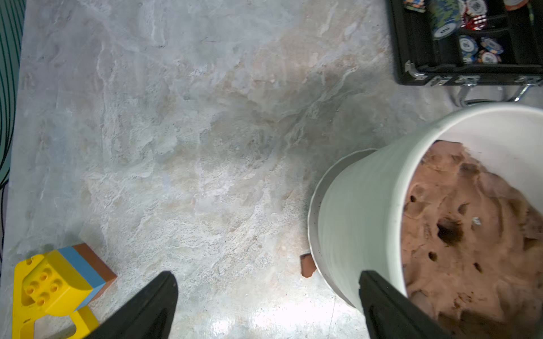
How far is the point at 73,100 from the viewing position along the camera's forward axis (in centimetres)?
29.2

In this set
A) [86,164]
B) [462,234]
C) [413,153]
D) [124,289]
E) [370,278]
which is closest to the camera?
[370,278]

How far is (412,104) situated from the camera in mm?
323

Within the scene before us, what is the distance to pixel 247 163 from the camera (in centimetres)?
28.9

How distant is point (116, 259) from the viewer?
0.26 meters

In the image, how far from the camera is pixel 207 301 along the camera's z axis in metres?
0.26

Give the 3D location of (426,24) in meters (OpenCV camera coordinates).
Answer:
(0.263, -0.231, 0.317)

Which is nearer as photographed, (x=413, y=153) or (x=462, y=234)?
(x=413, y=153)

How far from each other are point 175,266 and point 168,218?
62mm

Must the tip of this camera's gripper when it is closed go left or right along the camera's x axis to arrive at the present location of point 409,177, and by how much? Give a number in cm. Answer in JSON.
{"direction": "right", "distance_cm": 9.0}

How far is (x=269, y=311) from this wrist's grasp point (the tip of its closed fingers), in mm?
208

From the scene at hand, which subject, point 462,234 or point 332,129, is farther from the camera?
point 332,129

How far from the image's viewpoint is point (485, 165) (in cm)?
18.2

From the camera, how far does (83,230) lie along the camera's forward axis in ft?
0.86

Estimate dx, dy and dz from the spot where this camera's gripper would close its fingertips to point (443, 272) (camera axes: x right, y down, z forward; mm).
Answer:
(155, 33, 73)

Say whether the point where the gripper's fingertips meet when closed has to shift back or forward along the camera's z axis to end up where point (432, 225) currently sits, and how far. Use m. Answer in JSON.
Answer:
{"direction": "forward", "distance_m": 0.080}

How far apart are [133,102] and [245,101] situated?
6.81 inches

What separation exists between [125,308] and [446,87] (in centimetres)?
48.6

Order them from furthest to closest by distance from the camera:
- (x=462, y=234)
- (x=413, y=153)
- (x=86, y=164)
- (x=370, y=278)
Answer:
1. (x=86, y=164)
2. (x=462, y=234)
3. (x=413, y=153)
4. (x=370, y=278)

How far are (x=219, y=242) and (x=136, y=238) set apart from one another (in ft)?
0.38

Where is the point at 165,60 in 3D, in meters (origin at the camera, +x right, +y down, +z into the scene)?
(-0.168, -0.170, 0.310)

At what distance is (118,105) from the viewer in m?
0.29

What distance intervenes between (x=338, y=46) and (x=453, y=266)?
0.33 meters

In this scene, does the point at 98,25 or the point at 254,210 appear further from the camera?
the point at 98,25

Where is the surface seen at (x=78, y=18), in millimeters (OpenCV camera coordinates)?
(-315, -238, 315)

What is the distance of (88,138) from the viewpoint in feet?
0.93

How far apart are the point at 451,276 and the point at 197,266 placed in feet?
0.92
